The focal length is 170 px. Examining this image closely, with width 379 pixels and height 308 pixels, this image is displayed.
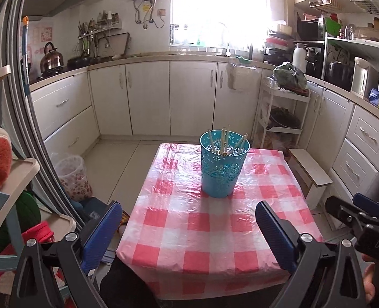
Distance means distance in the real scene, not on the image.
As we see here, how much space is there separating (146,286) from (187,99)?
4.194 feet

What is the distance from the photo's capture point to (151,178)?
515mm

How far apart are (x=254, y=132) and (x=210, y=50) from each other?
3.317ft

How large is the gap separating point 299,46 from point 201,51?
102.0cm

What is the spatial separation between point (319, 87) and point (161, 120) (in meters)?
1.350

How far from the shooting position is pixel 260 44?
1.448 m

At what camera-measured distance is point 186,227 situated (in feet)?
1.241

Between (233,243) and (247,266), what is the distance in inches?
2.79

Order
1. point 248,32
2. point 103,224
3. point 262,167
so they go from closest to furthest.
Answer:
point 103,224 < point 262,167 < point 248,32

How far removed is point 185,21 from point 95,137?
62.18 inches

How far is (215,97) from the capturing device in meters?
1.285

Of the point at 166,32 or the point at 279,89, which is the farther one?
the point at 166,32

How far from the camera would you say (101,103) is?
4.386 feet

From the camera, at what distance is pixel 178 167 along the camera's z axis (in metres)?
0.573

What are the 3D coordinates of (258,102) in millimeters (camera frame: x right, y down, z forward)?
(587, -438, 1276)

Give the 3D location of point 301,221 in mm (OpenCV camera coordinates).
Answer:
(320, 190, 364)

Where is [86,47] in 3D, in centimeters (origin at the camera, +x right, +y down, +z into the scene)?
(-115.1, -120.6, 129.3)

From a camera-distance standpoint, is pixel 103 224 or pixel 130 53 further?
pixel 130 53

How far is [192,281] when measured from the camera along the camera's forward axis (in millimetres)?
293

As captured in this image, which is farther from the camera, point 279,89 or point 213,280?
point 279,89

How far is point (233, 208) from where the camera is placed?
16.93 inches

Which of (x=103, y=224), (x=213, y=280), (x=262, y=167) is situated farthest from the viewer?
(x=262, y=167)

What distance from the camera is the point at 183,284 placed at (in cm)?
29.9
